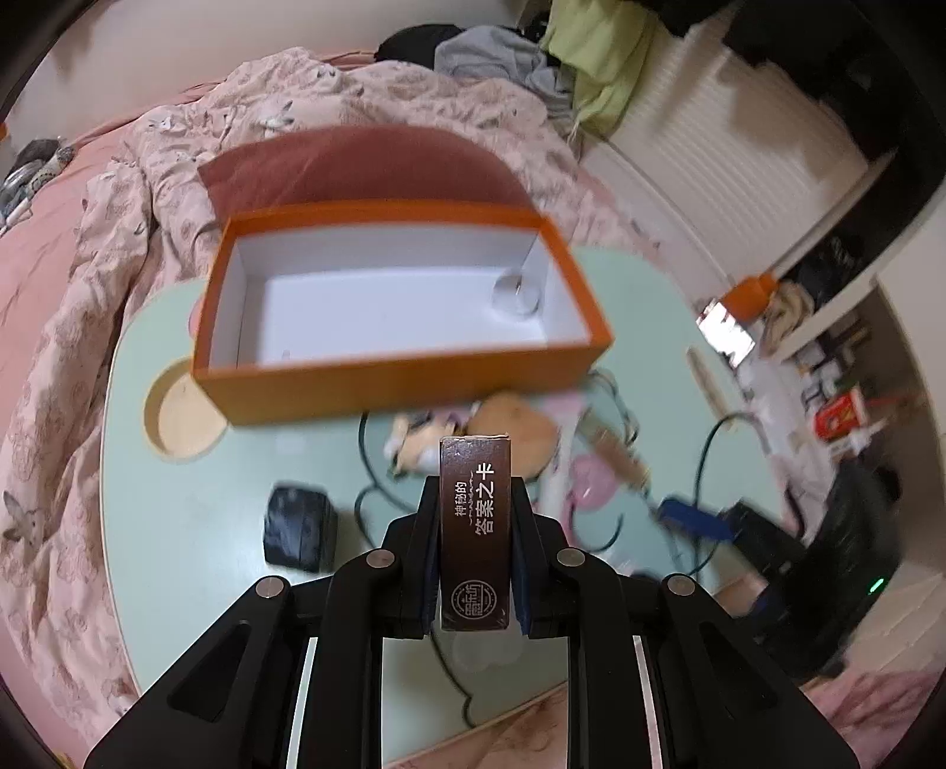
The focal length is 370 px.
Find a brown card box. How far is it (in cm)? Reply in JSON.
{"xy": [475, 520], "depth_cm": 9.1}
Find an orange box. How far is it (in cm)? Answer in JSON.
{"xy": [390, 379], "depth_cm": 18.1}
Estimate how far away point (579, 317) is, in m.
0.240
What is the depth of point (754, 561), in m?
0.163
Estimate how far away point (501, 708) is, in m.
0.154
